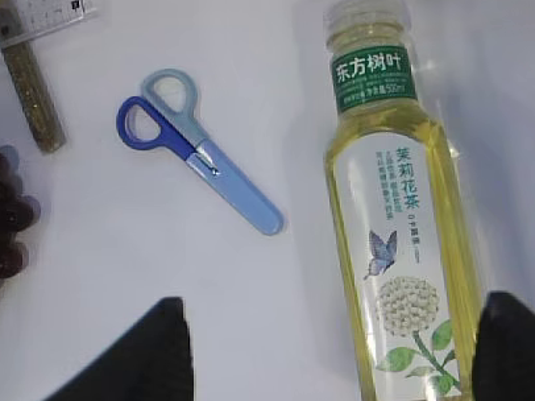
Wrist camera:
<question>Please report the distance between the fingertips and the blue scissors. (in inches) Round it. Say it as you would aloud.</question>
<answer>Eleven inches.</answer>
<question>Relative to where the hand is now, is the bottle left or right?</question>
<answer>Right.</answer>
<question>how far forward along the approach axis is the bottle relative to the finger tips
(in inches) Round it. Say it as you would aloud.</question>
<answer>Six inches.</answer>
